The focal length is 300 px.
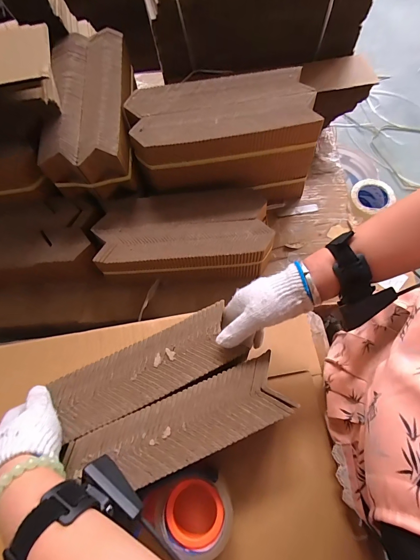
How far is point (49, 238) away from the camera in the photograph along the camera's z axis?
1.974 ft

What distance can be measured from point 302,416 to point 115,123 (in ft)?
1.963

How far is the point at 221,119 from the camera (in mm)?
547

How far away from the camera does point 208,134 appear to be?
53.9cm

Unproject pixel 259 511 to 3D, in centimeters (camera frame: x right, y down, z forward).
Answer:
(6.9, 32.1, 41.2)

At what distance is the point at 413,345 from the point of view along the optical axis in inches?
10.07

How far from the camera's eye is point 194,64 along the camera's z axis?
677 mm

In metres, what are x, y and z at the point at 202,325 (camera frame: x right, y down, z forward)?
(-0.009, 0.060, 0.390)

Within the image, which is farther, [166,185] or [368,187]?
[368,187]

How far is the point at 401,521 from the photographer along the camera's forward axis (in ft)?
0.643

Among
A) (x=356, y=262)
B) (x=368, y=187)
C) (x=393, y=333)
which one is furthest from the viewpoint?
(x=368, y=187)

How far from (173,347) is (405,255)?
0.290 metres

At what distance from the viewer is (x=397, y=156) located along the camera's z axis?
1772 millimetres

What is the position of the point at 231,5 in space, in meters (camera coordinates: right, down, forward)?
(0.041, -0.535, 0.587)

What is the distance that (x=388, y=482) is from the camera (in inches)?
8.49

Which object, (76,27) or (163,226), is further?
(76,27)

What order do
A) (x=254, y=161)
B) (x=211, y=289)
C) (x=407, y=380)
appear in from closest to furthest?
(x=407, y=380), (x=254, y=161), (x=211, y=289)

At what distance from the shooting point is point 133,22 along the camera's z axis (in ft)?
3.617

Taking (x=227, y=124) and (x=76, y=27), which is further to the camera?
(x=76, y=27)

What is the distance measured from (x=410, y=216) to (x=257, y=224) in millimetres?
294

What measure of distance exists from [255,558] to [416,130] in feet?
7.523

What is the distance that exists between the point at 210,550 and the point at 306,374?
0.261 m

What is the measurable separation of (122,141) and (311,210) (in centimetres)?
44.9
